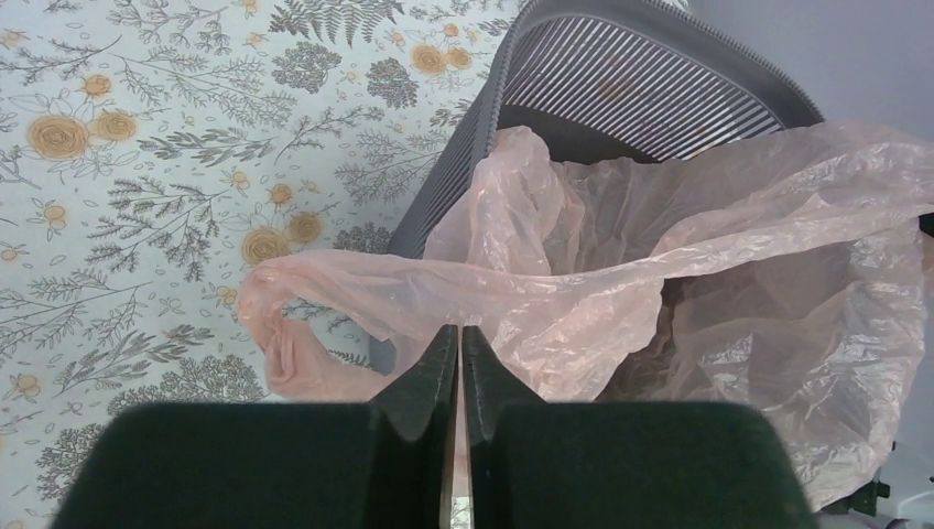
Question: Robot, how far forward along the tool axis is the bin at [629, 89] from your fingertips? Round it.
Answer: ~0.21m

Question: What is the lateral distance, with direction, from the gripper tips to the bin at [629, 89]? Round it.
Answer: right 0.11m

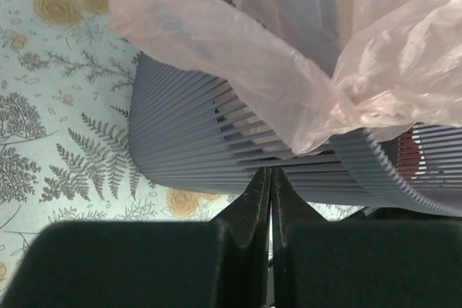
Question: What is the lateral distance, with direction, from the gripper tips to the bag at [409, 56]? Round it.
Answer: right 0.05m

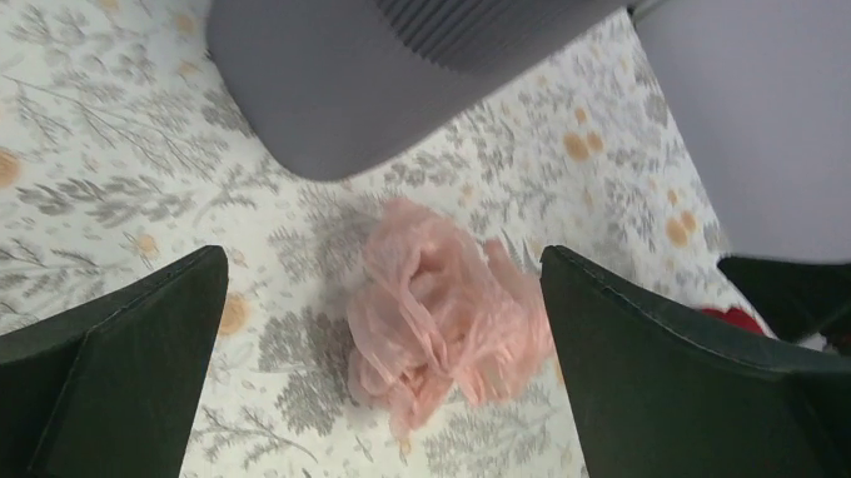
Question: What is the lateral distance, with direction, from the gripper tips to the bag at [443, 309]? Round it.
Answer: right 0.04m

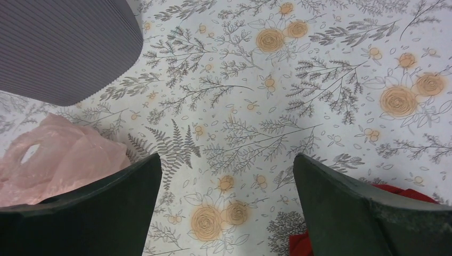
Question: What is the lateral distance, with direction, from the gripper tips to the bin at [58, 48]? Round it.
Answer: left 0.20m

